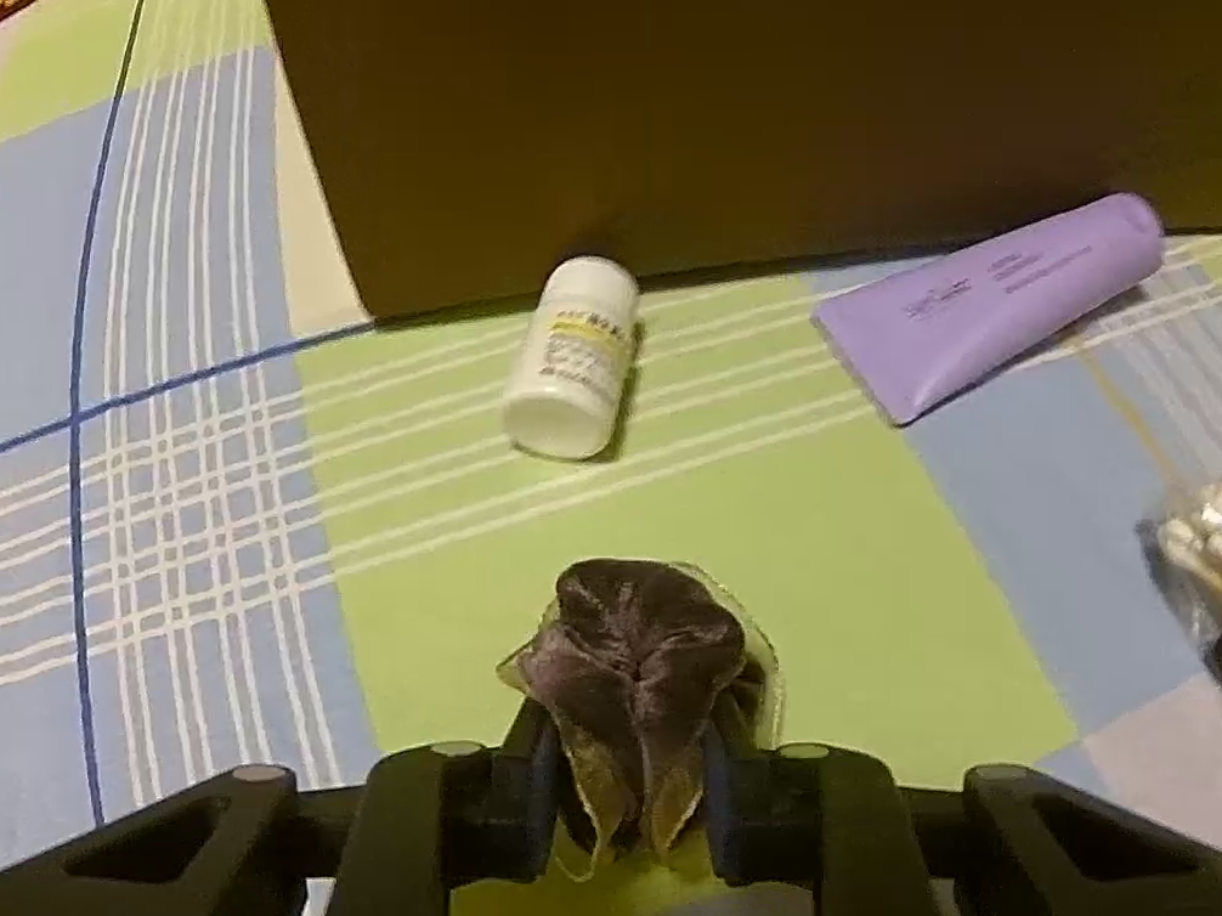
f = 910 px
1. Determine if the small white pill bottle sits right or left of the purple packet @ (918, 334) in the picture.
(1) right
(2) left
(2)
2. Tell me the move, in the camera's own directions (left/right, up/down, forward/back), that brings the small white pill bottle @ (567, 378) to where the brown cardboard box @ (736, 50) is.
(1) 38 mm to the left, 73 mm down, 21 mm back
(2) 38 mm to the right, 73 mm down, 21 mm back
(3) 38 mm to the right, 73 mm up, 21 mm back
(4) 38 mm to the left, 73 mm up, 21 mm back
(3)
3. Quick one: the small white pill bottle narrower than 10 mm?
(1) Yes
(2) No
(2)
